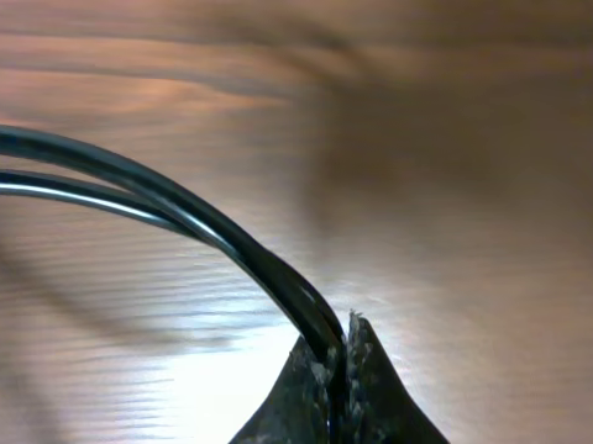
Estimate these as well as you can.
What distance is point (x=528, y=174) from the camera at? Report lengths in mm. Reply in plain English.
The camera is separated from point (x=528, y=174) by 155 mm.

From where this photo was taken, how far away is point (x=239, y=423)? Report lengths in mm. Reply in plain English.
In this image, the depth of point (x=239, y=423) is roughly 170 mm.

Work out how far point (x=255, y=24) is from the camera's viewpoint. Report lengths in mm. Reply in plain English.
Measured from the camera, point (x=255, y=24) is 162 mm away.

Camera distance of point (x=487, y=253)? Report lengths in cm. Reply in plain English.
Point (x=487, y=253) appears at a camera distance of 15.7 cm.

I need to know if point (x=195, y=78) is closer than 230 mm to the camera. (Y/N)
Y

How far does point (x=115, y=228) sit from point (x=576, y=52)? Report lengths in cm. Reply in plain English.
From point (x=576, y=52) to point (x=115, y=228) it is 20.0 cm.

